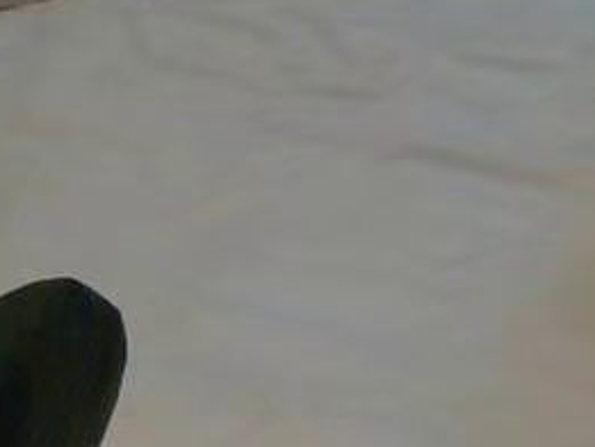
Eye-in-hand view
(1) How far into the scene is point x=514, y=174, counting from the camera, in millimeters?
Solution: It's roughly 514 millimeters from the lens.
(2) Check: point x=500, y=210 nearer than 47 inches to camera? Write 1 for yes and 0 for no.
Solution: 1
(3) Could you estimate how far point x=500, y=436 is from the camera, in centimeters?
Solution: Approximately 36.4 centimeters.
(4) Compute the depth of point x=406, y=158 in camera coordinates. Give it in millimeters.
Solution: Depth: 554 millimeters.
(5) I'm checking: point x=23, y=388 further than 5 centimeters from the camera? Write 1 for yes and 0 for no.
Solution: 1
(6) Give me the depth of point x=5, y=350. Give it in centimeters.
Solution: The camera is 8.2 centimeters from point x=5, y=350.
